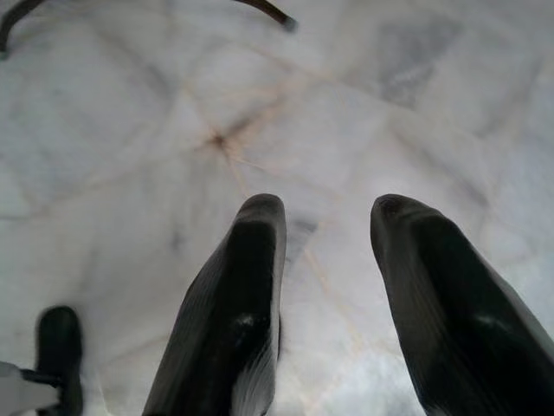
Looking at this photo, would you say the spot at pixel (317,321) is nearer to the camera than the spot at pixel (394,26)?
yes
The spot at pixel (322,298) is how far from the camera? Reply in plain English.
It's 62.7 centimetres away.
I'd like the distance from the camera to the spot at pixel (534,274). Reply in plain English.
I'd say 63.2 centimetres.
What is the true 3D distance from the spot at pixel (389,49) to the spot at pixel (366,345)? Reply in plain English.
Estimated: 63.4 centimetres.
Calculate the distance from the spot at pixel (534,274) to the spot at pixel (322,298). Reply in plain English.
Around 38.9 centimetres, point to point.
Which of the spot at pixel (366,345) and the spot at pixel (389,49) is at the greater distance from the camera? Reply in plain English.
The spot at pixel (389,49).
